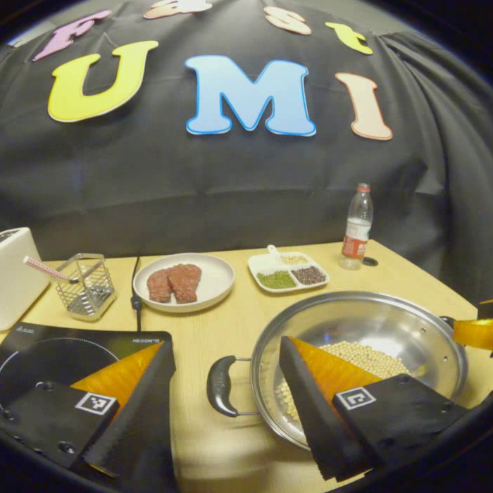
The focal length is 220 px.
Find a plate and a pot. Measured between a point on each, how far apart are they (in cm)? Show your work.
Plate: pixel (217, 277), depth ≈ 50.5 cm
Pot: pixel (374, 319), depth ≈ 25.4 cm
Difference across the image ≈ 23.2 cm
Depth difference = 50.5 − 25.4 = 25.1 cm
Total distance = √(difference across the image² + depth difference²) = √(23.2² + 25.1²) = 34.2 cm
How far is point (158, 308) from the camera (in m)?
0.386
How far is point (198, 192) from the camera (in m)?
0.576
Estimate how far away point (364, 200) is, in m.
0.444
